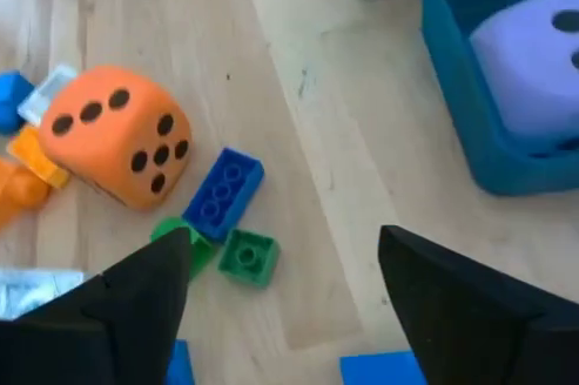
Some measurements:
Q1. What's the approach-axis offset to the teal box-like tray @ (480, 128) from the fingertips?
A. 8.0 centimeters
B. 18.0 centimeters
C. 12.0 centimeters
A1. C

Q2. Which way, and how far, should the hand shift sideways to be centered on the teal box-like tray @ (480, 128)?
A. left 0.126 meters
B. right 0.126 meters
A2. B

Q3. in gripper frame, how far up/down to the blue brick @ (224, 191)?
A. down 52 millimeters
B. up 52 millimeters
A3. A

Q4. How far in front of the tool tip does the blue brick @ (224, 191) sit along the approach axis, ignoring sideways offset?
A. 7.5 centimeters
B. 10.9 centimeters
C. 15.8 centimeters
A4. C

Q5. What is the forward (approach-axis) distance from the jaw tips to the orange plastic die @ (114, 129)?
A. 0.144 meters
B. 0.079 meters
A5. A

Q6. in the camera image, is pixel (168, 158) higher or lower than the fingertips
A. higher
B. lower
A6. A

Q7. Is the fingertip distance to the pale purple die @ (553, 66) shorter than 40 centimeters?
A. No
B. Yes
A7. B

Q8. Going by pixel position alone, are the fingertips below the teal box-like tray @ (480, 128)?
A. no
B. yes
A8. B

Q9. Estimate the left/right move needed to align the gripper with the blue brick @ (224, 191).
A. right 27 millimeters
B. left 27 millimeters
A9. B

